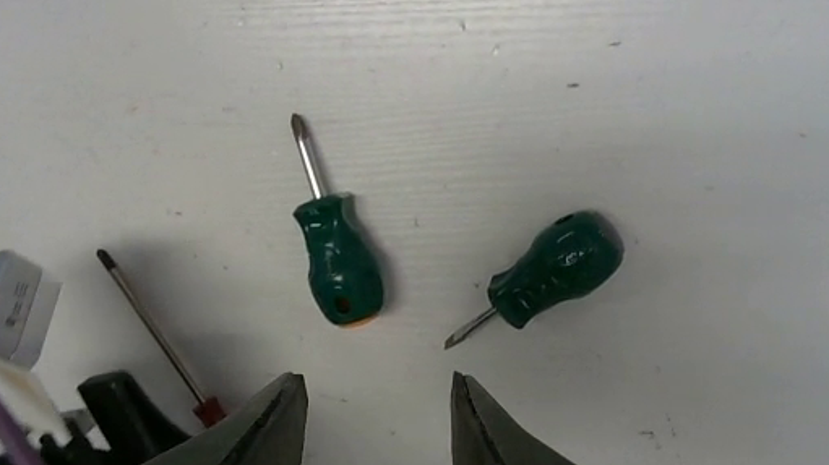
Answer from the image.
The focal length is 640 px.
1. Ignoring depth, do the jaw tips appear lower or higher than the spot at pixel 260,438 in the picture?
The jaw tips are higher in the picture.
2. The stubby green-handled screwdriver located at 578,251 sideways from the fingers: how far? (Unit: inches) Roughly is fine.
Roughly 3 inches to the right for the stubby green-handled screwdriver located at 578,251.
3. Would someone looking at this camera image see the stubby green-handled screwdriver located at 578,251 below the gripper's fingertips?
No.
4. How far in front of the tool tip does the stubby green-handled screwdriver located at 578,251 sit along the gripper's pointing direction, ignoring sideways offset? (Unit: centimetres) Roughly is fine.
Approx. 11 centimetres.
